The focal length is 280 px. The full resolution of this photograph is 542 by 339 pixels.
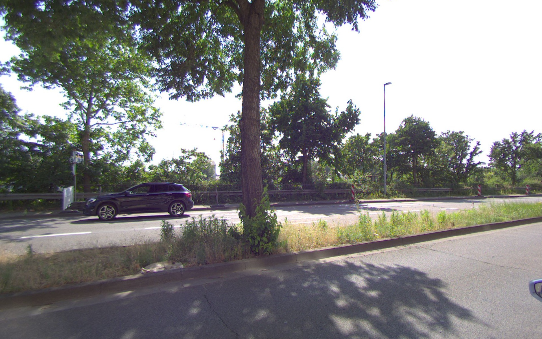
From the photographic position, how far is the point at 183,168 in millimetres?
20881

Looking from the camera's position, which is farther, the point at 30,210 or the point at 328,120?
the point at 328,120

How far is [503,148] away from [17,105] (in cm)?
5185

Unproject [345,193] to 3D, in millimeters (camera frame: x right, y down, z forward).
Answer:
(6131, 1801, 23413)

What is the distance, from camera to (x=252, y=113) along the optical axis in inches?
232

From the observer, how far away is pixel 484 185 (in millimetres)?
33934

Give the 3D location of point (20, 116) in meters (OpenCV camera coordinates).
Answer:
(-15.55, -3.24, 17.12)

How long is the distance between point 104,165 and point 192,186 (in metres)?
8.53

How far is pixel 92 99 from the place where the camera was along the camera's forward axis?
17.0 m

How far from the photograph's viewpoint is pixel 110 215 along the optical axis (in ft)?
37.2

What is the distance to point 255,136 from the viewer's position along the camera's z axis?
595cm

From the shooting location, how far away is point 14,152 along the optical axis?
14.2 m

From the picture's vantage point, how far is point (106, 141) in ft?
59.8

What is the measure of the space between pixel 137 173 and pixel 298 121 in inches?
491

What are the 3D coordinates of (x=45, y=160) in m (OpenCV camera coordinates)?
(-12.22, -0.58, 14.90)

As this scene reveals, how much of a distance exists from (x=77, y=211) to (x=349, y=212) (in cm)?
1235

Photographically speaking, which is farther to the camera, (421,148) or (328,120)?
(421,148)

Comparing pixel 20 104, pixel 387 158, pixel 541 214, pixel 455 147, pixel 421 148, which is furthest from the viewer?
pixel 455 147

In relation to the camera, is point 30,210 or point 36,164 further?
point 36,164

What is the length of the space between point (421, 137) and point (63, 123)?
30542 mm

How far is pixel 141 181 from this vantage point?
1736 centimetres

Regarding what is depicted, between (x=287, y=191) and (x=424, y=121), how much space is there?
18.7 meters

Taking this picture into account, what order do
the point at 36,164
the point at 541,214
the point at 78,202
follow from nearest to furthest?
the point at 541,214
the point at 78,202
the point at 36,164
